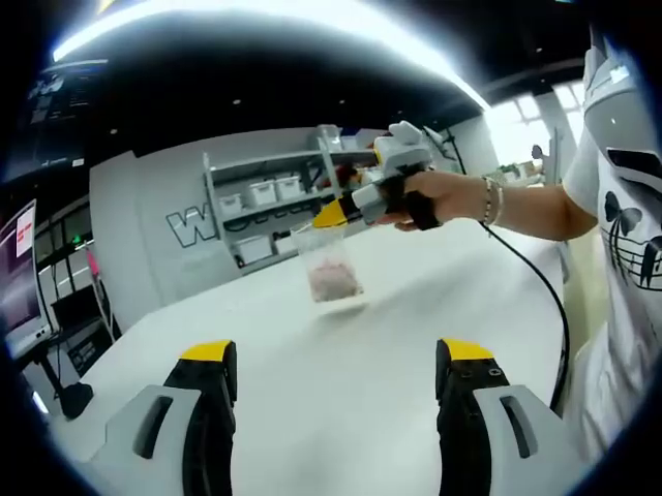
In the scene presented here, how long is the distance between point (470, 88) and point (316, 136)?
3.693m

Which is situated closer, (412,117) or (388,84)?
(388,84)

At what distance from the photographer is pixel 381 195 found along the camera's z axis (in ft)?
0.834

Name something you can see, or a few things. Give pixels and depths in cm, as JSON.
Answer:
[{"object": "large white table", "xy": [341, 351], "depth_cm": 22.2}, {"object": "resealable bag", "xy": [331, 271], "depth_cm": 29.3}, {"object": "white desk", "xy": [341, 382], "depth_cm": 17.0}]

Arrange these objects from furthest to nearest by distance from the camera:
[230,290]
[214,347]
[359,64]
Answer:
[359,64] > [230,290] > [214,347]

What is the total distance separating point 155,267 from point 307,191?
2.584 meters

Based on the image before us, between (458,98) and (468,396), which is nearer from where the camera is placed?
(468,396)

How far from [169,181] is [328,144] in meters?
2.513

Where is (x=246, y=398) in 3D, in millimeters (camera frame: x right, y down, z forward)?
(-88, 148, 167)

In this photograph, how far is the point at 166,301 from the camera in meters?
2.329

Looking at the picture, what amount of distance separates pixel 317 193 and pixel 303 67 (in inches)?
78.57

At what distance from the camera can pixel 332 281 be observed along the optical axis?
0.295 meters

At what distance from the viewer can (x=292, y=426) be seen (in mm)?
125

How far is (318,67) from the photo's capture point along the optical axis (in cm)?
245.8

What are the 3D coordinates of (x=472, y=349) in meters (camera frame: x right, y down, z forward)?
(0.065, 0.048, 0.081)

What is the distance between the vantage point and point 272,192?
105.76 inches

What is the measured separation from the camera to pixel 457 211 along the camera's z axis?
0.245 metres

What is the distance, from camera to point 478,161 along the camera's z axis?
14.716 ft
